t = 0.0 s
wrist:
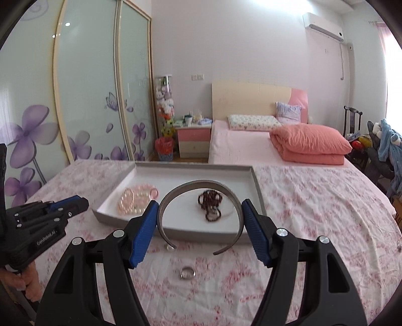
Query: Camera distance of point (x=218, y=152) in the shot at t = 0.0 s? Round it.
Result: 1.3 meters
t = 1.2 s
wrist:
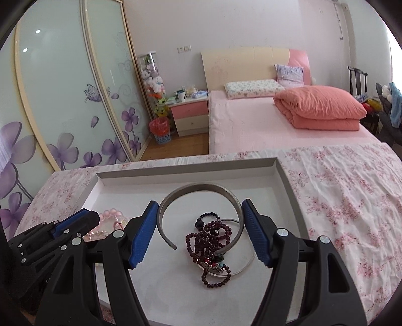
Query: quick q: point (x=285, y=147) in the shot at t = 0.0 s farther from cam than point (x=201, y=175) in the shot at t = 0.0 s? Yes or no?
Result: yes
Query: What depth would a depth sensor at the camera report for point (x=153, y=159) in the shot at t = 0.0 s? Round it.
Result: 2.2 meters
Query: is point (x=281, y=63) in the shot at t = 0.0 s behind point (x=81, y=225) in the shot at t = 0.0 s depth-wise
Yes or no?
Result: yes
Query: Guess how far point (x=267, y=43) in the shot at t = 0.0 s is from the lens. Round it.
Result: 1.6 meters
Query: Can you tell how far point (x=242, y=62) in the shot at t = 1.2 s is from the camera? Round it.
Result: 1.6 meters
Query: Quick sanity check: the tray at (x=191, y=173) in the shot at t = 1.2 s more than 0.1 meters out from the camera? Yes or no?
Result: yes
